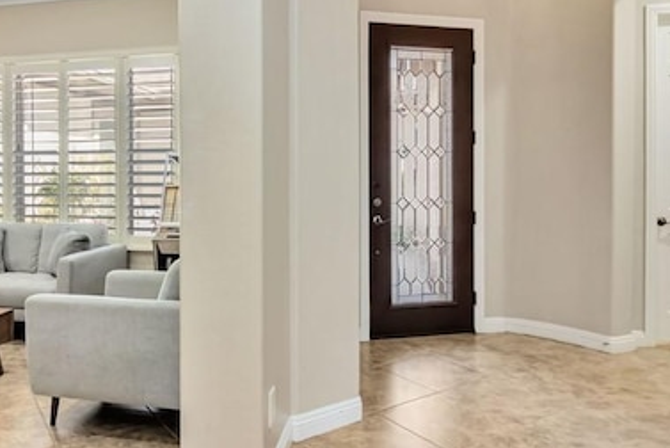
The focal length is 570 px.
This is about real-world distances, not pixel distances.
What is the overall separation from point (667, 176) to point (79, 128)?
4919 millimetres

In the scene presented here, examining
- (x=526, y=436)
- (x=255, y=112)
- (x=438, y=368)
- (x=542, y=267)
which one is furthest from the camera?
(x=542, y=267)

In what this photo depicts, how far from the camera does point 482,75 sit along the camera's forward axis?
456cm

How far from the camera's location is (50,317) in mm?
2531

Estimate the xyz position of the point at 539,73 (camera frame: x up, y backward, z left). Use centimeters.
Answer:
(113, -448, -150)

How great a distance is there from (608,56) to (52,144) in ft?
15.6

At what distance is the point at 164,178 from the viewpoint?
16.6 ft

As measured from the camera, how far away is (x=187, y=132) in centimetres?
203

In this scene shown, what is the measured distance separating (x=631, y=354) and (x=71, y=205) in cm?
478

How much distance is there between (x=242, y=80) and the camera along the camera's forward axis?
6.50 feet

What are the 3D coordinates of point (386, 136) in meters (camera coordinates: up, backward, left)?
(0.66, -4.33, -0.36)

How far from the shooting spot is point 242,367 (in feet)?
6.78

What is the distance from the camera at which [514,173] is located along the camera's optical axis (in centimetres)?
462

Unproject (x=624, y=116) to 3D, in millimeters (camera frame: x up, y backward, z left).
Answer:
(756, -4266, -1977)

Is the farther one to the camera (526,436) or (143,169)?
(143,169)

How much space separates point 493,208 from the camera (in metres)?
4.65

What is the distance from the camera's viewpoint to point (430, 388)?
343 centimetres

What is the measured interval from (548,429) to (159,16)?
175 inches

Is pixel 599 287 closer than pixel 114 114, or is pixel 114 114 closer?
pixel 599 287

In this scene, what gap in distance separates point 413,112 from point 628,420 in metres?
2.41

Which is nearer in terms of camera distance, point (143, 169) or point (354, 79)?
point (354, 79)

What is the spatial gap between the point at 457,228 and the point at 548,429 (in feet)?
6.26

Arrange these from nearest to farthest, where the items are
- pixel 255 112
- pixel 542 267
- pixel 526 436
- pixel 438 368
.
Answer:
1. pixel 255 112
2. pixel 526 436
3. pixel 438 368
4. pixel 542 267
